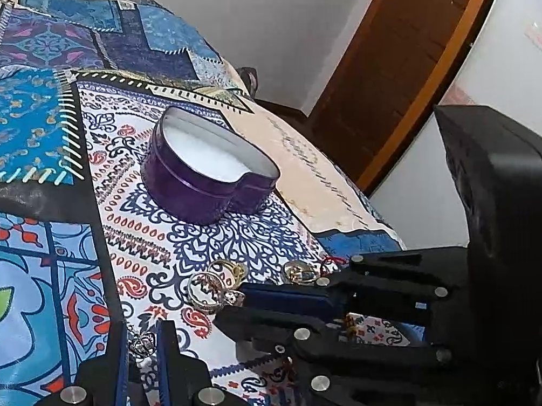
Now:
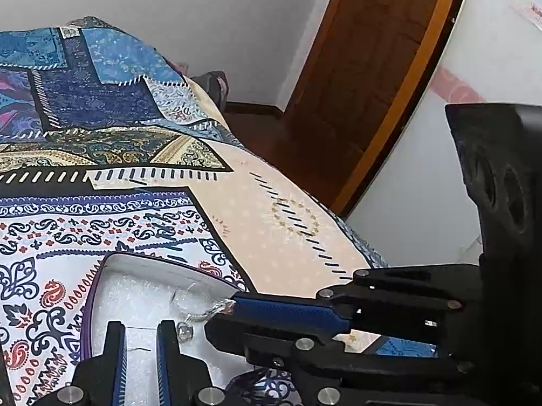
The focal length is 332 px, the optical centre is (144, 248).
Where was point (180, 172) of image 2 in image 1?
[214, 102]
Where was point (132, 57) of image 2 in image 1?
[179, 33]
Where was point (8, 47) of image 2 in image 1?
[72, 9]
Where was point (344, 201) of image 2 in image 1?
hidden
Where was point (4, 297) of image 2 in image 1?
[91, 128]
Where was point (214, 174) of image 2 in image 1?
[239, 111]
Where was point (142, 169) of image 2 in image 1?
[187, 93]
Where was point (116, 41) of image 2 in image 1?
[166, 19]
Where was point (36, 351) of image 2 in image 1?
[112, 156]
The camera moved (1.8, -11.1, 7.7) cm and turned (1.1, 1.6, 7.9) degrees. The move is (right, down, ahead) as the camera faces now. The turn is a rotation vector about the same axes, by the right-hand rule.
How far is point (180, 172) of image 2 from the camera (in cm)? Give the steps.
Same point in image 1: (214, 102)
Lens distortion: too large to triangulate
Estimated depth: about 30.3 cm
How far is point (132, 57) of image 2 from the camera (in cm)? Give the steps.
Same point in image 1: (179, 33)
Lens distortion: too large to triangulate
Estimated depth: about 61.2 cm
